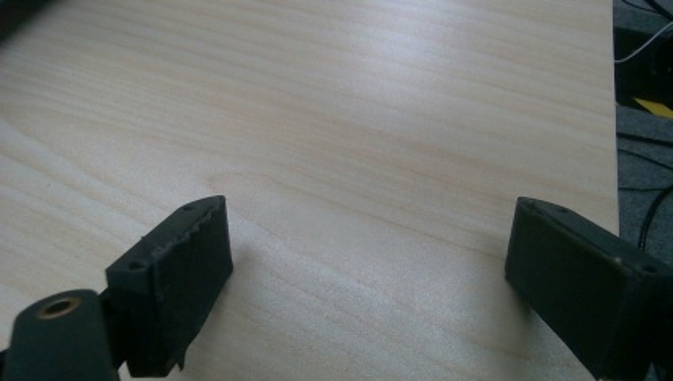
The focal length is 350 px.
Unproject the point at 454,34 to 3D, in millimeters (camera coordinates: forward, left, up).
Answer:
(155, -54, 70)

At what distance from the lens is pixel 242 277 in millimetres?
102

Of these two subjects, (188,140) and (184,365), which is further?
(188,140)

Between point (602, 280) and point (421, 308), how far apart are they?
0.047 m

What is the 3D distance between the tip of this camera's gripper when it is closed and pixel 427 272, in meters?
0.027

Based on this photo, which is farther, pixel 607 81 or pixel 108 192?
pixel 607 81

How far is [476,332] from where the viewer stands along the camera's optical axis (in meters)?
0.095

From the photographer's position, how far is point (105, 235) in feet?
0.356

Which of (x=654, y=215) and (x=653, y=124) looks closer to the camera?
(x=654, y=215)

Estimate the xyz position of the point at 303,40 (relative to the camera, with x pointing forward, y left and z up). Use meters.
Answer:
(0.152, 0.014, 0.066)

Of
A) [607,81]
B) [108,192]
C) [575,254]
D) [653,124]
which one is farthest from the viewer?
[653,124]

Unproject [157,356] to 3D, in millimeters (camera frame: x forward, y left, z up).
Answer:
(62, 32, -30)

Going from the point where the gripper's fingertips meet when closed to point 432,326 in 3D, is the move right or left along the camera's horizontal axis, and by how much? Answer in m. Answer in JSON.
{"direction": "right", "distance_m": 0.018}

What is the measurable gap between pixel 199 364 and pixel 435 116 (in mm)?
113

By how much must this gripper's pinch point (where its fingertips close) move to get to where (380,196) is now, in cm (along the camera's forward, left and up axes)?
(0.3, -0.6, 0.5)

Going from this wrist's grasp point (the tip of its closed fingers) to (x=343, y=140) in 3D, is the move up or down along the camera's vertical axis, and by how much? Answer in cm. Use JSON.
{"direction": "up", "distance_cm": 2.5}

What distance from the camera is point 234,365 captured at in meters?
0.091

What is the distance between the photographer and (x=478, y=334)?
0.312 ft

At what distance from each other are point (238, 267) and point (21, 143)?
0.097 m

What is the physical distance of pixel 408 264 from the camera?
0.104 meters

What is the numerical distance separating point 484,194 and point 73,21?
0.636ft

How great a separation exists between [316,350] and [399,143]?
0.074 meters

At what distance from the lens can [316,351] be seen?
9.3 centimetres

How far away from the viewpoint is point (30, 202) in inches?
4.49

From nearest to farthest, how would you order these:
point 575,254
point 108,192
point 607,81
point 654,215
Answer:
point 575,254 < point 108,192 < point 607,81 < point 654,215

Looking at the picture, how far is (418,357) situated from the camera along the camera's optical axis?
0.303ft
